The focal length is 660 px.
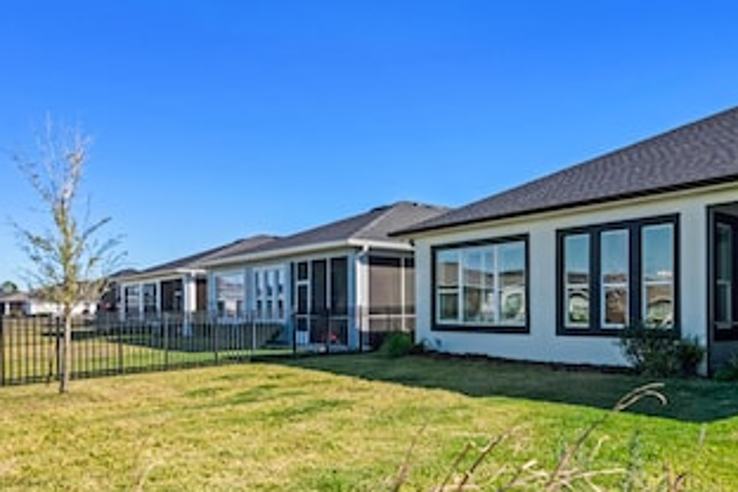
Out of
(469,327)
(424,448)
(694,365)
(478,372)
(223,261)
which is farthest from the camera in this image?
(223,261)

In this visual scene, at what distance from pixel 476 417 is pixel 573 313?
6014 mm

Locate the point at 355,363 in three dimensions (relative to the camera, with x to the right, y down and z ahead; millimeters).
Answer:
(-254, 2796, 15628)

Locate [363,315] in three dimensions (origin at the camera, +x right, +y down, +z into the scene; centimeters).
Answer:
(-9, 217, 2021)

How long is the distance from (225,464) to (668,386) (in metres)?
6.54

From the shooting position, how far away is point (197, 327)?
18.6 metres

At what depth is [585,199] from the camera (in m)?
12.4

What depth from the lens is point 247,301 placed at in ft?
93.0

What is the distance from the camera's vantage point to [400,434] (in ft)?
22.9

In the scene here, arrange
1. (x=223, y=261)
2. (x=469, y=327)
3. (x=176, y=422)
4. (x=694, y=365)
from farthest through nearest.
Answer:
(x=223, y=261) → (x=469, y=327) → (x=694, y=365) → (x=176, y=422)

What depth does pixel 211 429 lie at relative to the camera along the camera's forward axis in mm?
8036

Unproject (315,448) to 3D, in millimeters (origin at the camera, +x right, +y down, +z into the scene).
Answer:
(-516, 2039, 6596)

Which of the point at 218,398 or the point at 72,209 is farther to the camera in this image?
the point at 72,209

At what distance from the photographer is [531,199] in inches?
578

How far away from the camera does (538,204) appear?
1378cm

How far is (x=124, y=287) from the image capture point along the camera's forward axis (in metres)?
46.8

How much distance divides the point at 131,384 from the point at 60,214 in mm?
3289

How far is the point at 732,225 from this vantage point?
11.5 m

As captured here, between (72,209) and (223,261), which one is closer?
(72,209)

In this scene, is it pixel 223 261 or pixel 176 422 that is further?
pixel 223 261

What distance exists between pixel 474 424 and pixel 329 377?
6.04 metres

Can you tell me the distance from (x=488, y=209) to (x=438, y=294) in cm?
261

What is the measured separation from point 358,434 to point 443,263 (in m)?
9.91
